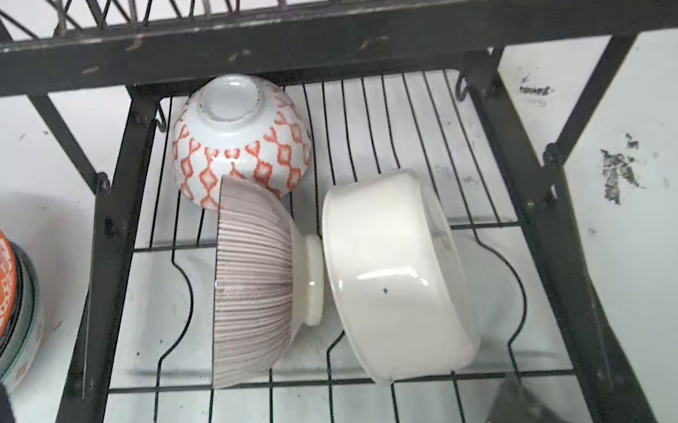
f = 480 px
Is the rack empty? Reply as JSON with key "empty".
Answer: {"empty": false}
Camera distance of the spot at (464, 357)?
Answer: ~26.6 cm.
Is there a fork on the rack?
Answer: No, no fork is visible.
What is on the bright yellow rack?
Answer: The rack is black rather than yellow, and it holds bowls.
